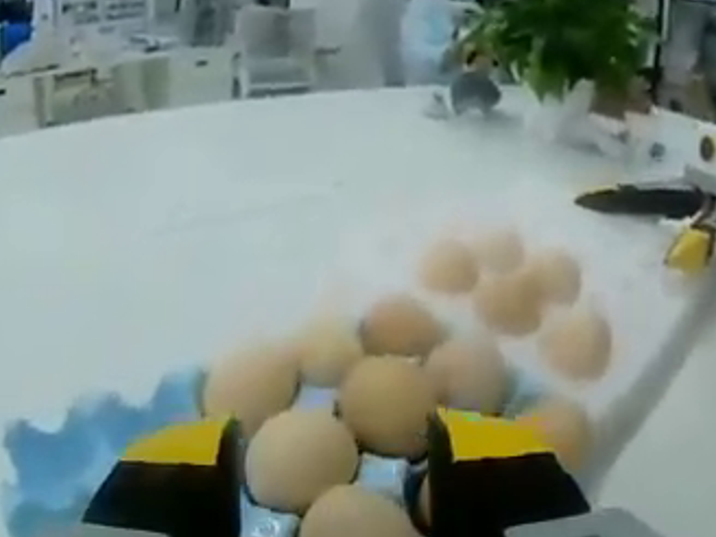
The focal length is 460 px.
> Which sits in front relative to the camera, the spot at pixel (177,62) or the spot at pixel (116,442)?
spot at pixel (116,442)
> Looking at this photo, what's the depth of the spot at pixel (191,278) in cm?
34.9
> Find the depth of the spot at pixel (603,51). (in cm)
65.6
